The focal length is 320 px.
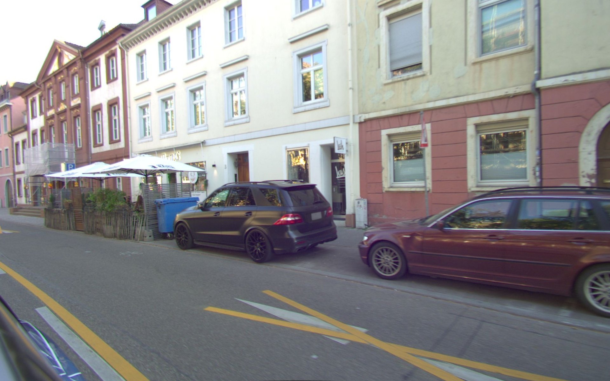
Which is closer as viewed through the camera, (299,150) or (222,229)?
(222,229)

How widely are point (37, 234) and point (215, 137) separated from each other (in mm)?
8339

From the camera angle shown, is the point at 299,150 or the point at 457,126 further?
the point at 299,150

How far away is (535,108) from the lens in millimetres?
7435

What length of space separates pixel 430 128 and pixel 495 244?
17.9 feet

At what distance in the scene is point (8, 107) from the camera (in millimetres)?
33613

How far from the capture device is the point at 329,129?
11059 millimetres

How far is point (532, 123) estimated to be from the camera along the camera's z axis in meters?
7.51

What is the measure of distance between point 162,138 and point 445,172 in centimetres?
1449

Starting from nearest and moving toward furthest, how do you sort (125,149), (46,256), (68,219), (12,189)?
(46,256), (68,219), (125,149), (12,189)

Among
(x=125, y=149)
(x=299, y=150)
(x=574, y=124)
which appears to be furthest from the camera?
(x=125, y=149)

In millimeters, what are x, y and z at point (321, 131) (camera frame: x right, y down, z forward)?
(733, -2005, 11272)

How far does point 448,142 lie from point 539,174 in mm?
2203

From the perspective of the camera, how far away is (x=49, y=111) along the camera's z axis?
2661 centimetres

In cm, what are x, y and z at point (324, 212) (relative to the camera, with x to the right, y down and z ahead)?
(55, 51, 706)

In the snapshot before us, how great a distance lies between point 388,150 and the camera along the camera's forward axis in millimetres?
9902

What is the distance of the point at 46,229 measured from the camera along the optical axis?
51.3 ft

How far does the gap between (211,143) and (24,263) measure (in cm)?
870

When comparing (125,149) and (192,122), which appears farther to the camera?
(125,149)

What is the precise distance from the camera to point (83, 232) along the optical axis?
43.6ft

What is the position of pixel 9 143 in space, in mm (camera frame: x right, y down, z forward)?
(-31544, -4824, 34388)

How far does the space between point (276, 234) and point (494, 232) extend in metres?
3.79

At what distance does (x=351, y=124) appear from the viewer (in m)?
10.4
